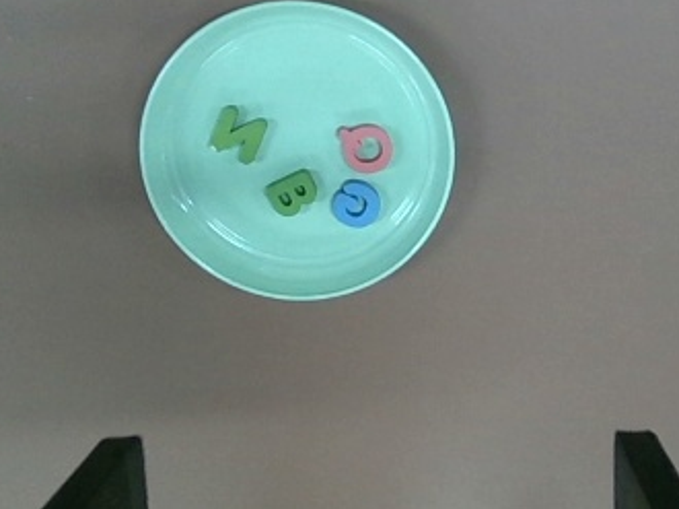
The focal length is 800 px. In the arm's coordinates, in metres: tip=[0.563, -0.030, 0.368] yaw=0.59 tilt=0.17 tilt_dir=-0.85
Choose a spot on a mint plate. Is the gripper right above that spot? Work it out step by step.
Mint plate: pixel (194, 209)
Spot straight below the gripper: (396, 91)
Offset right in the picture ≈ -0.134 m
Offset up in the picture ≈ -0.075 m
Picture right, in the arm's axes = (cos(yaw), sin(yaw)) = (cos(0.59), sin(0.59)) = (0.831, 0.556)
Picture up, in the arm's axes = (-sin(yaw), cos(yaw)) = (-0.556, 0.831)
Move = offset right · picture right + offset up · picture up = -0.134 · (0.831, 0.556) + (-0.075) · (-0.556, 0.831) = (-0.070, -0.137) m
Target = tip + move = (0.563, -0.030) + (-0.070, -0.137) = (0.493, -0.167) m
Length of the move = √((-0.070)² + (-0.137)²) = 0.154 m
Lined up (within 0.02 m)? 0.154 ≥ 0.02, so no
